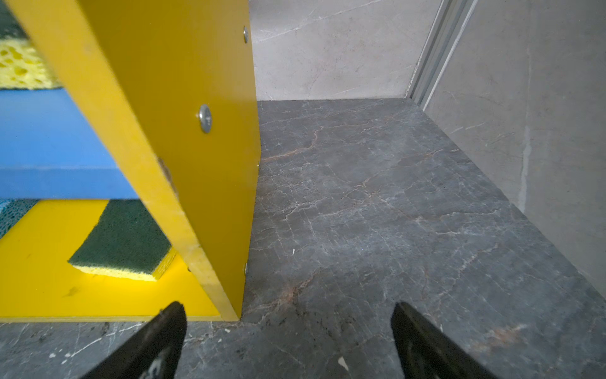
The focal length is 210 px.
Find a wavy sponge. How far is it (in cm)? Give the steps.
Pixel: (125, 249)
Edge pixels: (95, 225), (163, 272)
Size in the image = sqrt((163 - 95)**2 + (272 - 225)**2) = 83 px
Actual size ~ 7.0 cm
Depth = focal length * actual size / size in the image = 210 * 7.0 / 83 = 17.7 cm
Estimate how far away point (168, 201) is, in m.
0.07
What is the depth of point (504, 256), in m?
0.20
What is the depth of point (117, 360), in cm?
6.4
